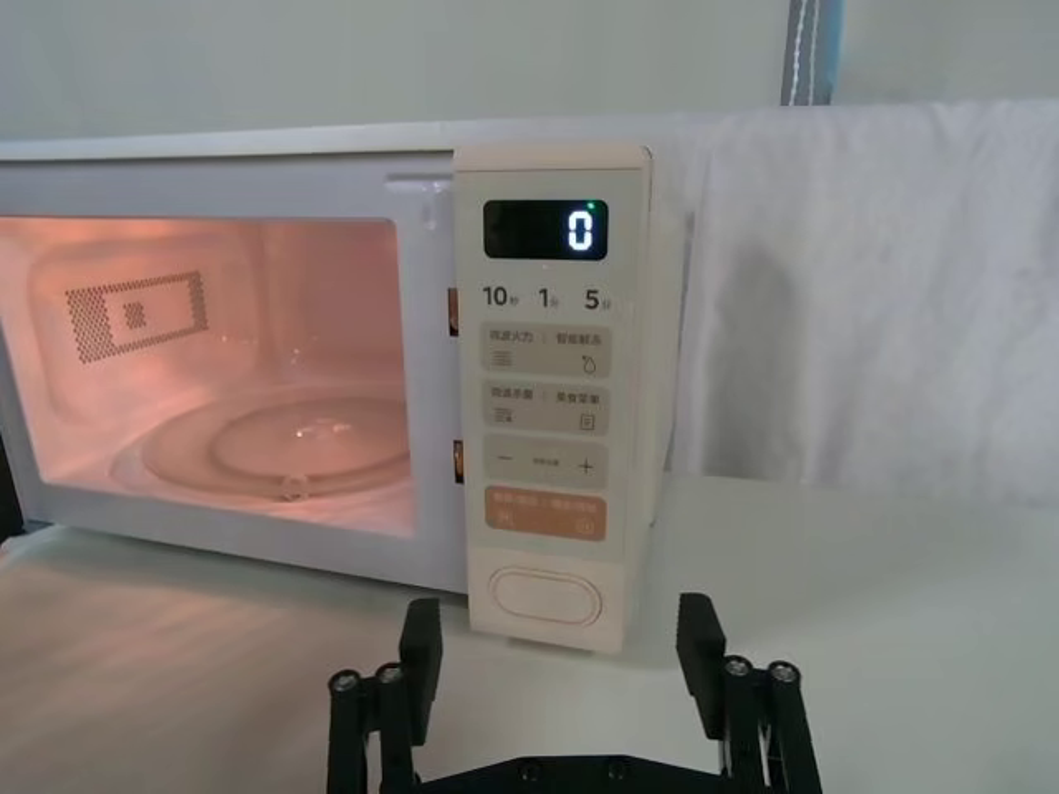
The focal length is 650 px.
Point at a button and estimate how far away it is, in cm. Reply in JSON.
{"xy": [531, 594], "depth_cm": 33.0}
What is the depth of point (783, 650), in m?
0.353
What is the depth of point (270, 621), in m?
0.375
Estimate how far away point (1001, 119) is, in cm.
51.3
